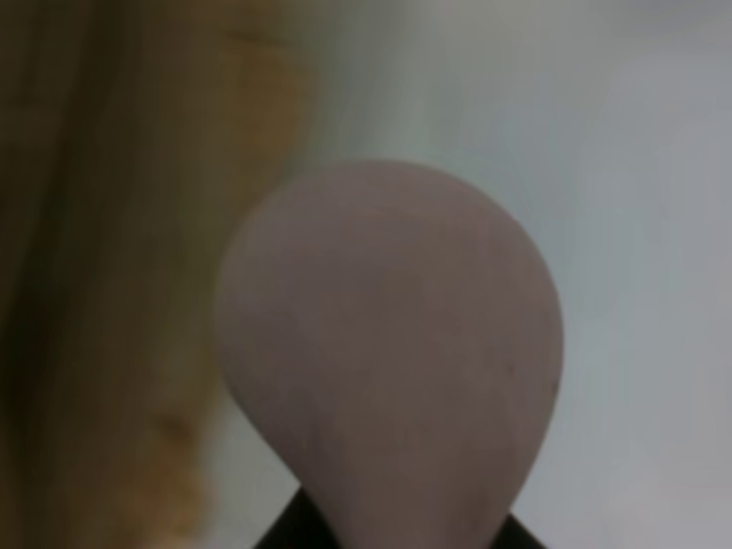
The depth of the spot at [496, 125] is 32.9 cm.
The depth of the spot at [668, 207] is 29.4 cm.
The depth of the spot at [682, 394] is 28.6 cm.
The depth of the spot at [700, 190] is 28.9 cm.
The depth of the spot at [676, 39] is 29.7 cm.
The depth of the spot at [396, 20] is 35.3 cm.
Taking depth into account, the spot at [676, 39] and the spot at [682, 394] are 14.8 cm apart.
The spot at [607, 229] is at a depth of 30.4 cm.
